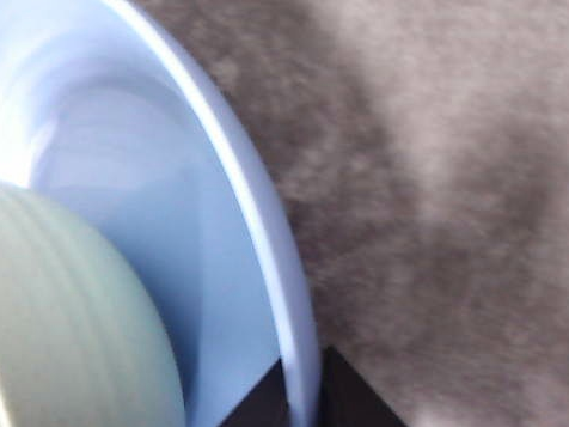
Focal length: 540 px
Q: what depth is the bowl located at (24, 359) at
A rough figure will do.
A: Its depth is about 10 cm.
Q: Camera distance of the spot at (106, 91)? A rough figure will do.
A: It's about 15 cm away.
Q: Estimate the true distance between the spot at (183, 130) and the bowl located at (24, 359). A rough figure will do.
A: Roughly 7 cm.
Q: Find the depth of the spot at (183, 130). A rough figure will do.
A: Its depth is about 14 cm.
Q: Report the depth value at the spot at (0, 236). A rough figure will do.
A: It's 11 cm away.
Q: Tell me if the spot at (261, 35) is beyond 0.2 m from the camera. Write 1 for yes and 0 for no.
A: 0
